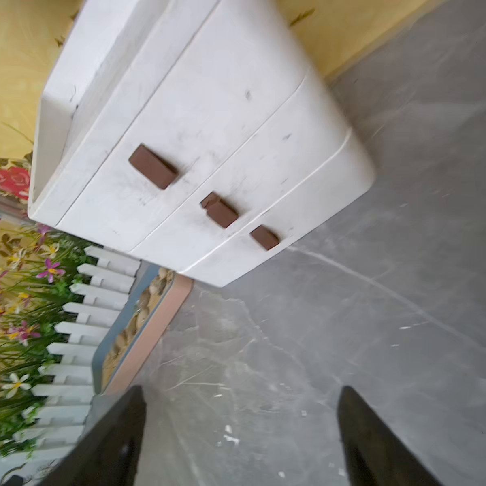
the brown handle located at (153, 167) relative to gripper	Left 6.5 centimetres; up 4.2 centimetres; forward 15.3 centimetres
fingertip-to-bottom drawer located at (339, 181) lateral offset	Right 10.9 centimetres
the bottom drawer located at (339, 181) up/down offset (gripper frame)	Up 1.4 centimetres
